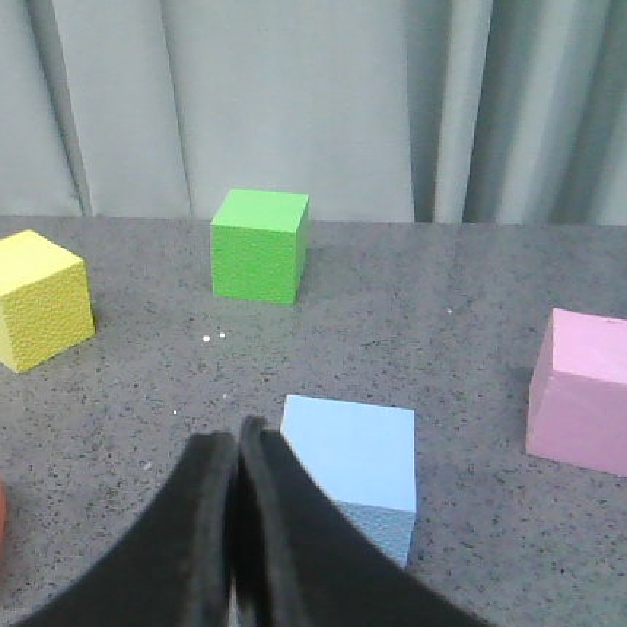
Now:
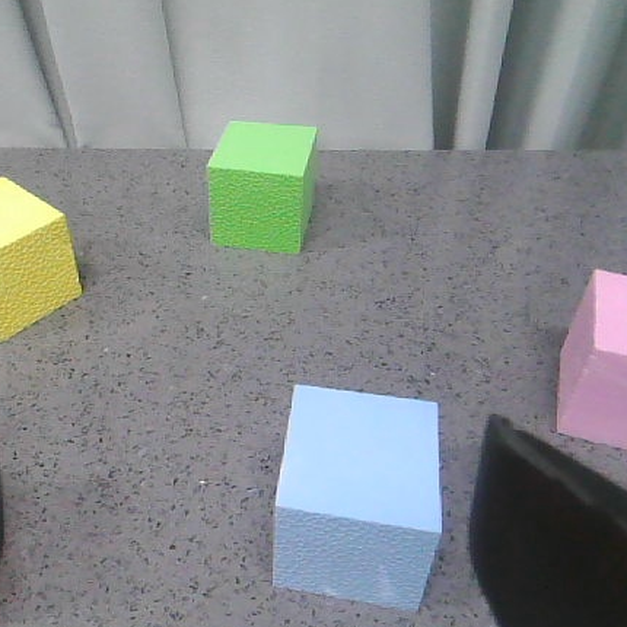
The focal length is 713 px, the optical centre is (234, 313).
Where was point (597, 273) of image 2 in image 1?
[555, 311]
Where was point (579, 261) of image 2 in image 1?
[546, 314]
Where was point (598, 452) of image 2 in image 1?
[564, 471]
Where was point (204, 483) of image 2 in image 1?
hidden
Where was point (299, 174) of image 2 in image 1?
[293, 231]
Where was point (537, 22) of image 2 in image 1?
[502, 112]
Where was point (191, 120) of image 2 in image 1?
[196, 192]
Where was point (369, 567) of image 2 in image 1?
hidden
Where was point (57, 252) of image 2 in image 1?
[75, 294]
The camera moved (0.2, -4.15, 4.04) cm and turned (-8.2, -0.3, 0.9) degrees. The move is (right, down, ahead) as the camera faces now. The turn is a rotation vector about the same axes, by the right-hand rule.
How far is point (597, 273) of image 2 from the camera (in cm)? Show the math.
Match in image 1: (555, 311)
Lens distortion: small
Corrected for the turn = (555, 311) rotated by (8.2, 0.3, -0.9) degrees = (562, 203)
Disparity in y = 203 - 273 = -70 px
Pixels from centre = 203 - 313 = -110 px
Depth = (focal length * move down - pixels from centre * move ahead) / disparity = (713 * (-4.15) - (-110) * 4.04) / (-70) = (-2958.95 - (-444.4)) / (-70) = -2514.55 / (-70) = 35.9 cm
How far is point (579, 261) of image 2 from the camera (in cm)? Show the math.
Match in image 1: (546, 314)
Lens distortion: small
Corrected for the turn = (546, 314) rotated by (8.2, 0.3, -0.9) degrees = (553, 206)
Disparity in y = 206 - 261 = -55 px
Pixels from centre = 206 - 313 = -107 px
Depth = (focal length * move down - pixels from centre * move ahead) / disparity = (713 * (-4.15) - (-107) * 4.04) / (-55) = (-2958.95 - (-432.28)) / (-55) = -2526.67 / (-55) = 45.9 cm
